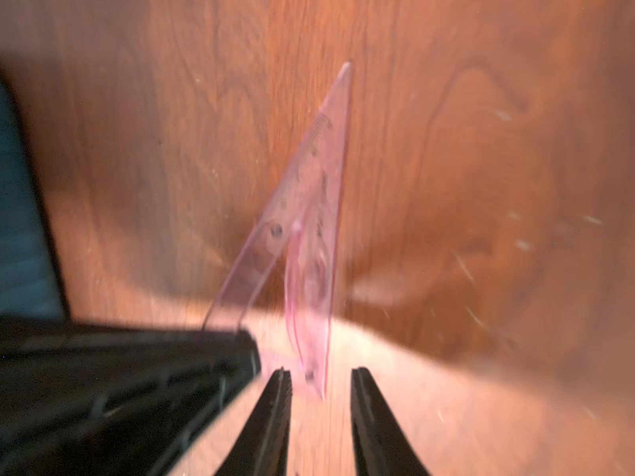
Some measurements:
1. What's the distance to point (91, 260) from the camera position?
172 mm
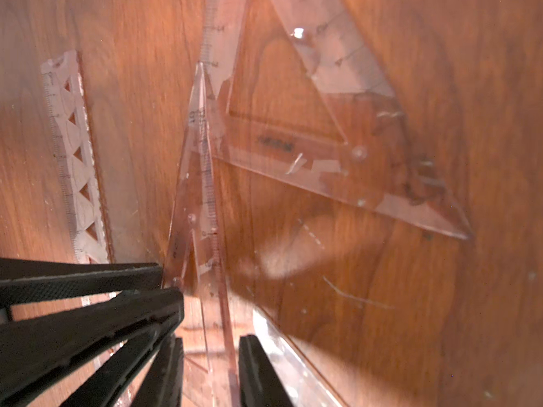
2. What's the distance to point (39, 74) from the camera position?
121 mm
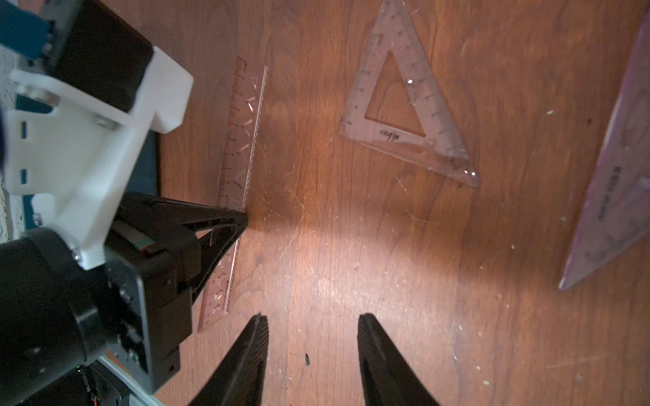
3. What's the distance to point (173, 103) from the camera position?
112 mm
